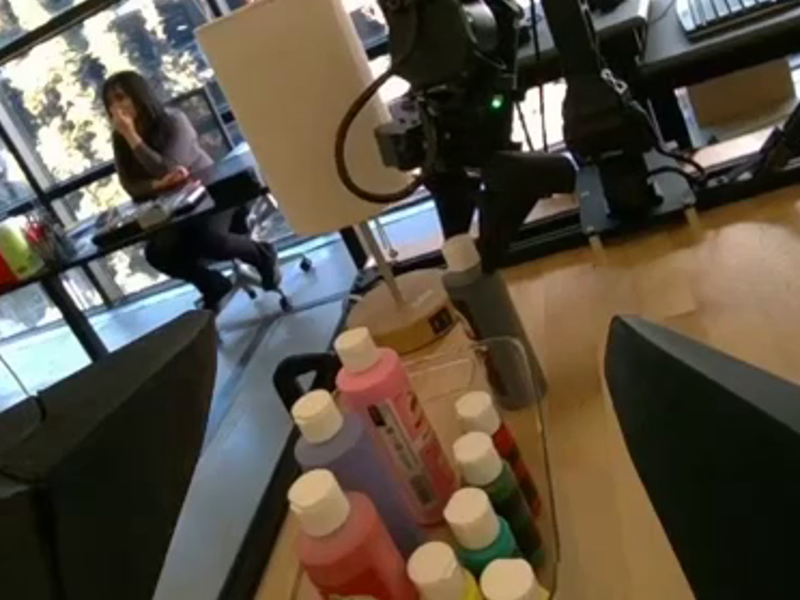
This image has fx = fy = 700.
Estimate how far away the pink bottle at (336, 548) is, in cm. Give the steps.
Physical size: about 4.9 cm
Edge pixels: (302, 566), (384, 525)
Apparent size = sqrt((384 - 302)^2 + (566 - 525)^2) = 92 px
Depth = focal length * physical size / apparent size = 700 * 4.9 / 92 = 37.3 cm
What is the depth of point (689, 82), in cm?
109.6
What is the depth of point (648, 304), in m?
0.67
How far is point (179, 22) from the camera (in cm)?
356.3
